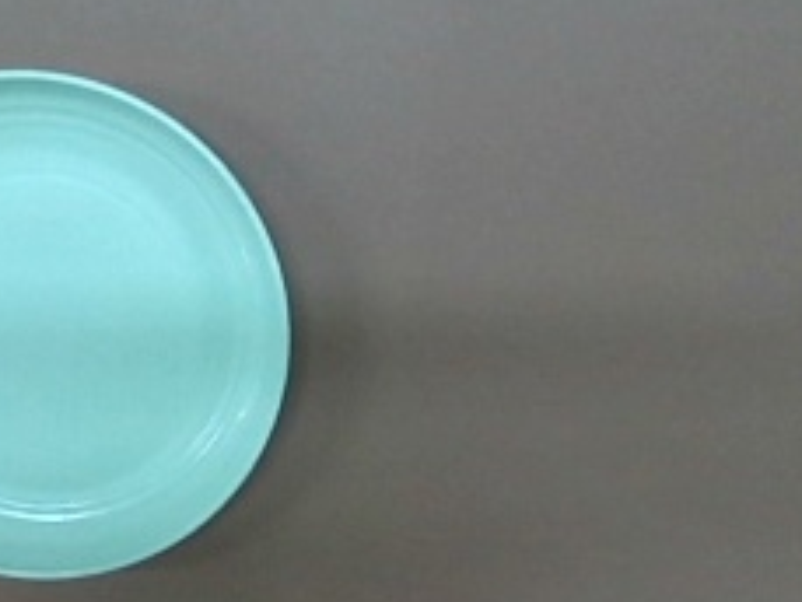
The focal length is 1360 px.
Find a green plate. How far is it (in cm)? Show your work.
Location: (26, 292)
Opposite edges: (33, 71), (33, 575)
Size in the image = 575 - 71 = 504 px
Physical size ~ 19.7 cm
Distance = focal length * physical size / size in the image = 1360 * 19.7 / 504 = 53.2 cm
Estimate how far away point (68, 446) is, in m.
0.550
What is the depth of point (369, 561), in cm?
56.5
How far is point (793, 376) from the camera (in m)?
0.535
